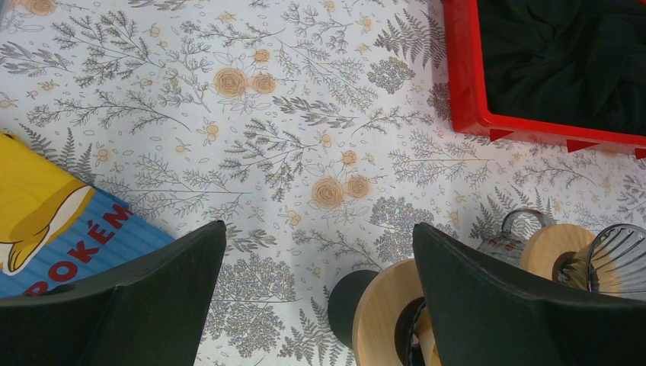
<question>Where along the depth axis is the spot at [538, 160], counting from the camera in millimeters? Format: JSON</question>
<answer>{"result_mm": 500}</answer>
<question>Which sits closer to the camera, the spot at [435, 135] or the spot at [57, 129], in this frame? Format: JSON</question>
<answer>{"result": "spot at [57, 129]"}</answer>
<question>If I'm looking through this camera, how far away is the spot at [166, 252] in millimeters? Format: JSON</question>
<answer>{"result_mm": 103}</answer>
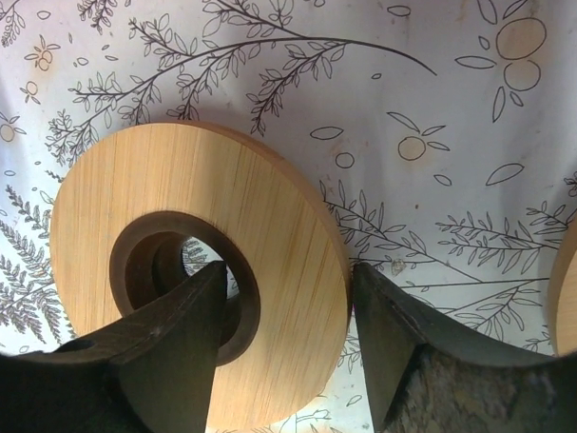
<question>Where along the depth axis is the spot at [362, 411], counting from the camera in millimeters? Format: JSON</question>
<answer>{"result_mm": 169}</answer>
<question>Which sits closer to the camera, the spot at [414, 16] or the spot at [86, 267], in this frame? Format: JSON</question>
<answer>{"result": "spot at [414, 16]"}</answer>
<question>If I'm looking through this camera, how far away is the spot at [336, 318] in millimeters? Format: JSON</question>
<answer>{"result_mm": 131}</answer>
